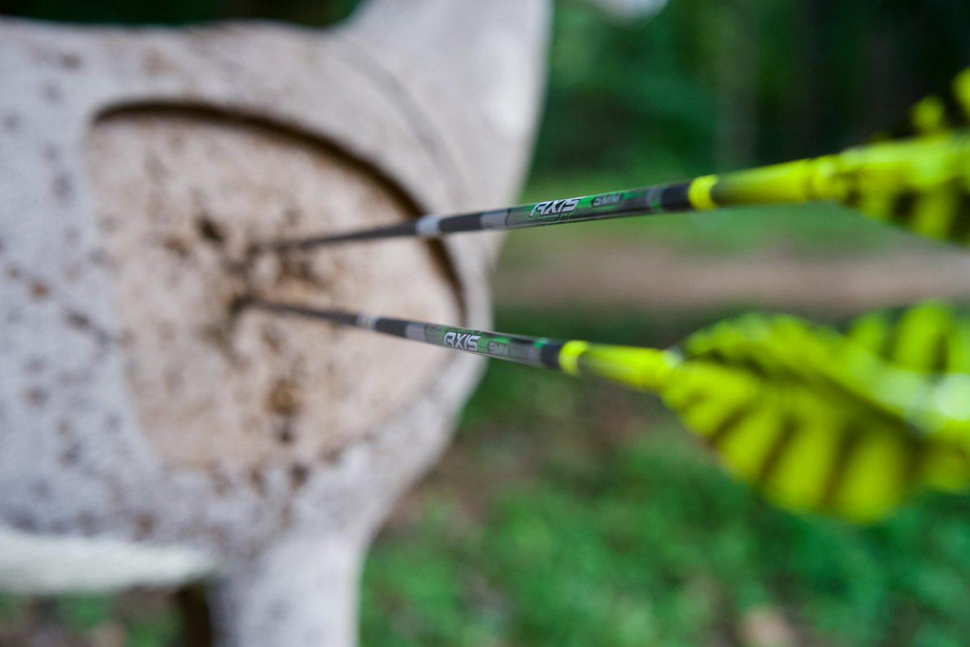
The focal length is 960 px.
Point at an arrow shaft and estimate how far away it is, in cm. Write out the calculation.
Position in the image: (511, 347)
Opposite edges: (248, 302), (668, 370)
Apparent span = √((668 - 248)² + (370 - 302)²) = 425 px
Actual span ≈ 16.0 cm
Distance = focal length × actual span / apparent span = 960 × 16.0 / 425 = 36.1 cm
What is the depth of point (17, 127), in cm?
40.9
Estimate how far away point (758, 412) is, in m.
0.35
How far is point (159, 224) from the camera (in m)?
0.44
